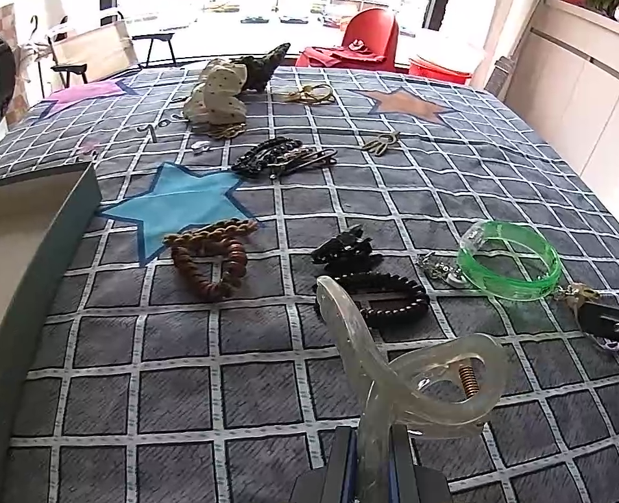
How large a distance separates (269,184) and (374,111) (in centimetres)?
21.7

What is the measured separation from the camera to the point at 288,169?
0.337 metres

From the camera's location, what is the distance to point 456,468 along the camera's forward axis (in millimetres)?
154

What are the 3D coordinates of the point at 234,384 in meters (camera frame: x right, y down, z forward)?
(-0.038, 0.063, 0.184)

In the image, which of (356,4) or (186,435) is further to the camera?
(356,4)

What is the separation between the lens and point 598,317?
0.183 meters

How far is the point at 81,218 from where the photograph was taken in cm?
26.0

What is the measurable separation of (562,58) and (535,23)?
1.094ft

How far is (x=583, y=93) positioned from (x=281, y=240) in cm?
181.5

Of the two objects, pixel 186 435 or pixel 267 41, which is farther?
pixel 267 41

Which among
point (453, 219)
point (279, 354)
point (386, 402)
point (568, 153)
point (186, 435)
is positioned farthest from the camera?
point (568, 153)

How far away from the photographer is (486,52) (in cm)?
186.4

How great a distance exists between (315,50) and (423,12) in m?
0.789

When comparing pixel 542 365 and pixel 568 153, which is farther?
pixel 568 153

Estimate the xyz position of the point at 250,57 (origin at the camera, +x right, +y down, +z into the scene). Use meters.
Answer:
(-0.080, -0.245, 0.460)

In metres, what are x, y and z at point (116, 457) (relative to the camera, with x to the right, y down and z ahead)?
(-0.093, 0.087, 0.151)

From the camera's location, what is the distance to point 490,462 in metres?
0.156

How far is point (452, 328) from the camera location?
218 millimetres

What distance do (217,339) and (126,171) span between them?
21.0cm

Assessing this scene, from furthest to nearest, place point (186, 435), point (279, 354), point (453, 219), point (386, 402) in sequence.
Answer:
point (453, 219) > point (279, 354) > point (186, 435) > point (386, 402)

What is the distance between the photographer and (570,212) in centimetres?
34.7

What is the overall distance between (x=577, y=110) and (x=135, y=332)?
1.921 metres

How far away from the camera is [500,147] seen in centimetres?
43.5
